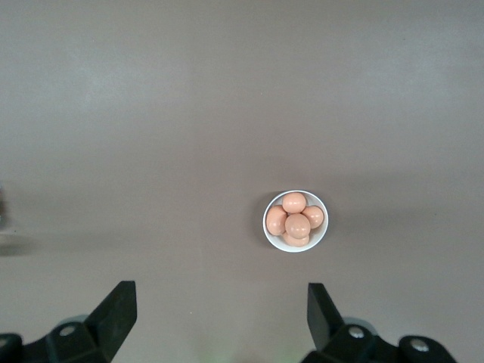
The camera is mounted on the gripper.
I need to move sideways to line up with the bowl at (316, 234), and the move is 0.148 meters to the right.
I need to move sideways to line up with the egg at (276, 217), and the move is 0.073 meters to the right.
In the pointing direction, the distance still to close between the jaws and the egg at (276, 217) is 0.361 meters.
The axial distance from the jaws to the bowl at (316, 234) is 0.368 meters.
